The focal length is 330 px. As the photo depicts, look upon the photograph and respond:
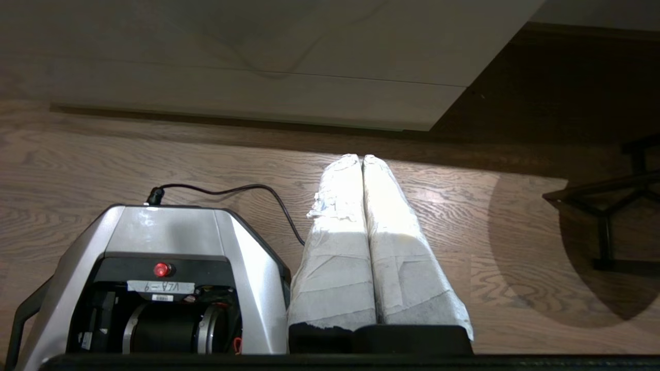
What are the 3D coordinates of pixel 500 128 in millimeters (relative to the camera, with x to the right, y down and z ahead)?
(477, -168, 935)

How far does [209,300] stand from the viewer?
64.9 centimetres

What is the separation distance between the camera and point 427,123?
798mm

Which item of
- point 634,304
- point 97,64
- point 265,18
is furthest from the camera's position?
point 634,304

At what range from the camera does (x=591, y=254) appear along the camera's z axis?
87.8 cm

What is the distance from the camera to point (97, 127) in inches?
37.67

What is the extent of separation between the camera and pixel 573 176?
0.910m

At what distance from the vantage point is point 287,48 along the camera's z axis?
54.6cm

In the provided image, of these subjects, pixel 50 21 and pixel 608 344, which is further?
pixel 608 344

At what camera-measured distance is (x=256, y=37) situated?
1.718ft

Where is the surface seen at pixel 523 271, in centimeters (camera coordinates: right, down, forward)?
(50.4, 22.2, 87.0)

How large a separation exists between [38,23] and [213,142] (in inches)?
18.18

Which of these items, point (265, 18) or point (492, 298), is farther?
point (492, 298)

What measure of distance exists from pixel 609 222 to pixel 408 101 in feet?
2.213

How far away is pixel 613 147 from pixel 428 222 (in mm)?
576

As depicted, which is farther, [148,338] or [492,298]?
[492,298]

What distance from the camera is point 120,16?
0.497 metres

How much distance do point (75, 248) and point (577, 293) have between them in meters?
1.188

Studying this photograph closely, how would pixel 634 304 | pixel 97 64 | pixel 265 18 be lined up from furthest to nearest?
pixel 634 304 → pixel 97 64 → pixel 265 18

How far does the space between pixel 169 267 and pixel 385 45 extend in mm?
558

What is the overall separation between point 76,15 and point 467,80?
0.641 m

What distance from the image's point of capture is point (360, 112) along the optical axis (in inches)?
30.22

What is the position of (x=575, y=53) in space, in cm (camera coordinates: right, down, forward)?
(72.5, -40.2, 97.7)
